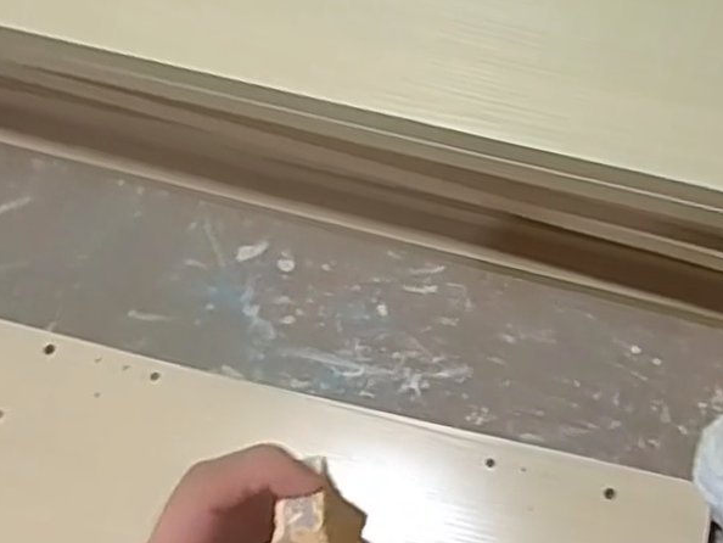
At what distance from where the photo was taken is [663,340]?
48.6 centimetres

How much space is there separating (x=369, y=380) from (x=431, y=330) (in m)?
0.05

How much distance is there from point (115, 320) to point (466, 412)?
0.733ft

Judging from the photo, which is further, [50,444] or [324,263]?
[324,263]

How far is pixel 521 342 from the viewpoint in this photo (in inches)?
19.56

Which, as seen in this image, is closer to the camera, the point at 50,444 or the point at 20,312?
the point at 50,444

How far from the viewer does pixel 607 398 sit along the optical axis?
47.5cm

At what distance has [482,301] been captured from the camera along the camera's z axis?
20.16 inches

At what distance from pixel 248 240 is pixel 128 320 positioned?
3.39 inches

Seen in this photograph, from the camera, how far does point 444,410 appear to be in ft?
1.61

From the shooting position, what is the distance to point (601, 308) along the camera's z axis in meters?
0.50

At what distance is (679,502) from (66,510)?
320 millimetres

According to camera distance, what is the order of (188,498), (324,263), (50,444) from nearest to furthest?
1. (188,498)
2. (50,444)
3. (324,263)

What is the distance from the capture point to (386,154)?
61.6 cm

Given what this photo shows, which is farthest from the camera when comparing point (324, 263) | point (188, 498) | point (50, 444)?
point (324, 263)

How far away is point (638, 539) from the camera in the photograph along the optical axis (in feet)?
1.34

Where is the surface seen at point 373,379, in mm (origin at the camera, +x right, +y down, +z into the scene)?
(9, 64, 504)

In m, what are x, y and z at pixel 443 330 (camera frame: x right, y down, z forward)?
(0.051, 0.036, 0.509)

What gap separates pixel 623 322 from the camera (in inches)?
19.53

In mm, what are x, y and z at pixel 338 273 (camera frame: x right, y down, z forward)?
(-11, 1, 538)

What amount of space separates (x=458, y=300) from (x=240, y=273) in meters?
0.14

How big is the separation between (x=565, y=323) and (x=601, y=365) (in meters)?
0.03
